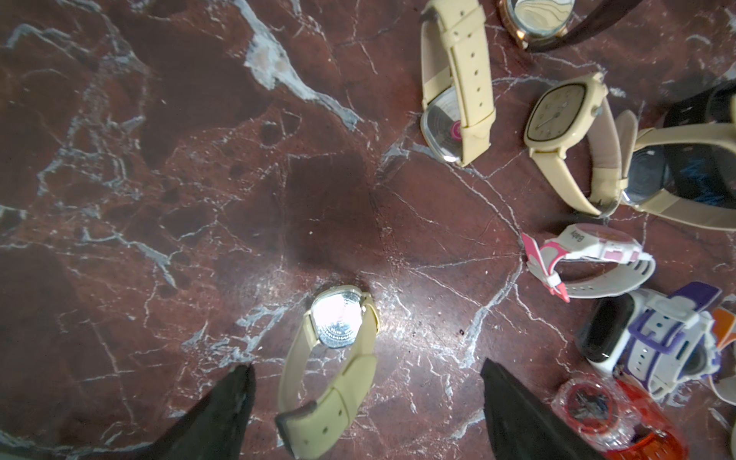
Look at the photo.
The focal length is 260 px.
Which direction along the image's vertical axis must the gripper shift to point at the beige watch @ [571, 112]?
up

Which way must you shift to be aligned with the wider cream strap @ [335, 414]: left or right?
left

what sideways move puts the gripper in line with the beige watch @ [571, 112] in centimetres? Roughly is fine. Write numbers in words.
right by ten centimetres

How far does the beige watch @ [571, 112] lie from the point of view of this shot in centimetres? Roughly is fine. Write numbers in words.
thirteen centimetres

